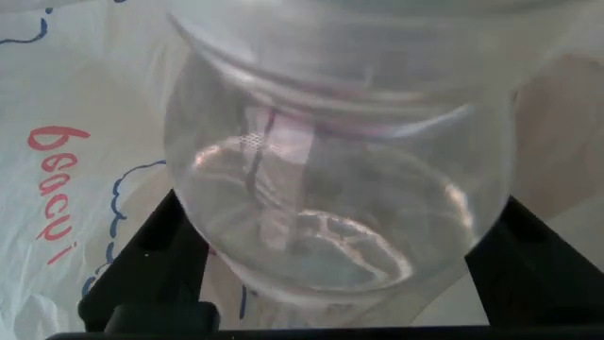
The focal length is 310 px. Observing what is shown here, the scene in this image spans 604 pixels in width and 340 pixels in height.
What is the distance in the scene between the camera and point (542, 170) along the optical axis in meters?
0.18

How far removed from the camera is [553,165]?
0.18 meters

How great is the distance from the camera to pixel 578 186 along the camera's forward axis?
164mm

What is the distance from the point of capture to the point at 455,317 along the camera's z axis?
0.15m

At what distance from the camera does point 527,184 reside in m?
0.18

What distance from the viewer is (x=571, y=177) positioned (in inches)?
6.62
